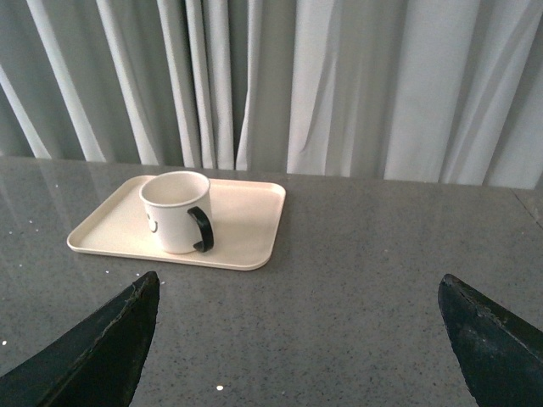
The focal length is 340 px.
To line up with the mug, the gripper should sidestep left.
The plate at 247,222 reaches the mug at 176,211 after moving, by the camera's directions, 8.0 cm to the left, 1.9 cm up and 11.5 cm back.
